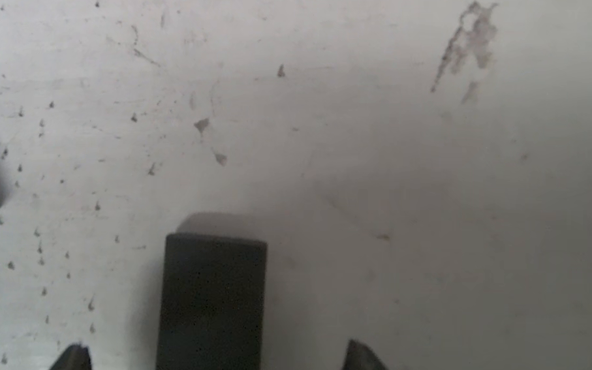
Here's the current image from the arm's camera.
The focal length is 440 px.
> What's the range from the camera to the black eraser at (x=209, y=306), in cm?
10.8 cm
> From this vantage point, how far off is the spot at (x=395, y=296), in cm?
12.1 cm
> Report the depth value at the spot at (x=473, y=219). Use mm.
123 mm
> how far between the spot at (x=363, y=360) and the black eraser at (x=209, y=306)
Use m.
0.036 m
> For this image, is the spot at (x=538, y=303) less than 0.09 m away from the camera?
No
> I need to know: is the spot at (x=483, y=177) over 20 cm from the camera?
No
